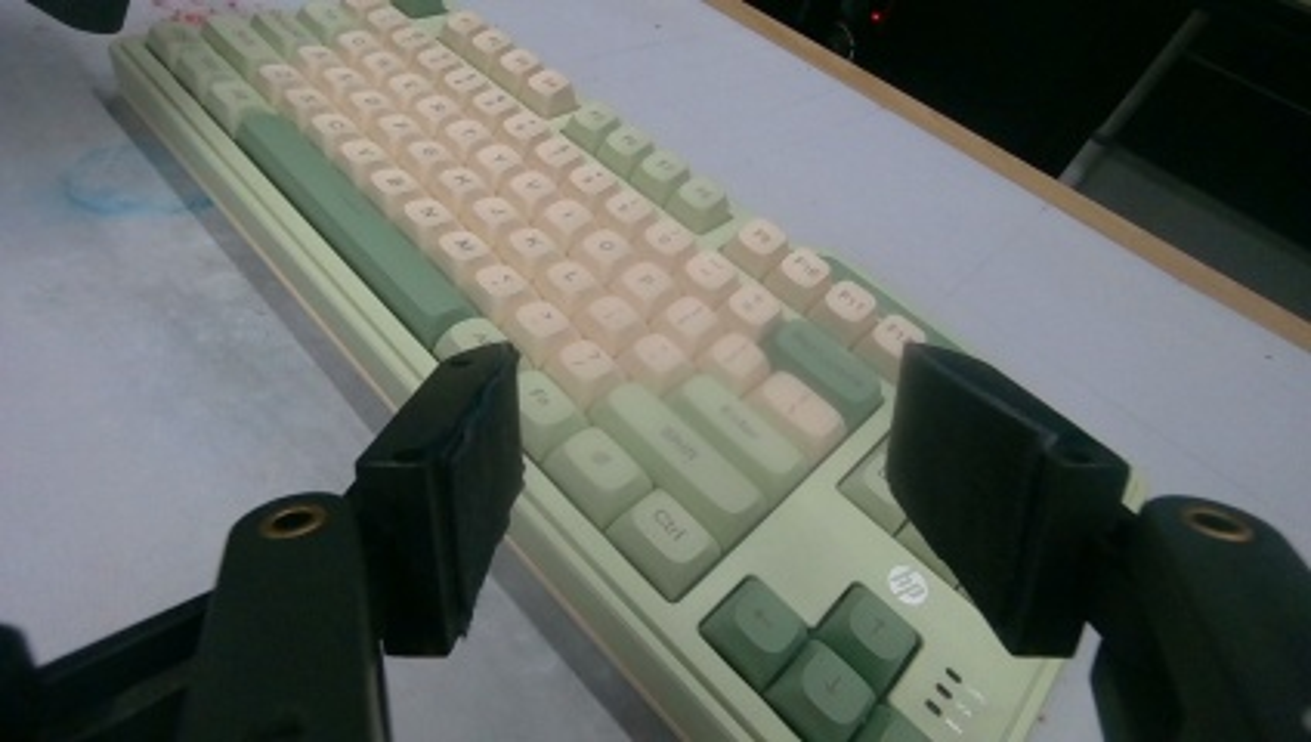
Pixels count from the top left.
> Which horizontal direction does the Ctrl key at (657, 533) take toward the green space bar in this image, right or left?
left
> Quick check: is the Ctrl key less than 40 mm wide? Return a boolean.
true
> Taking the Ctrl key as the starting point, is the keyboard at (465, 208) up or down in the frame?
up
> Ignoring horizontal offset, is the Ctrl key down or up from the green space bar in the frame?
down
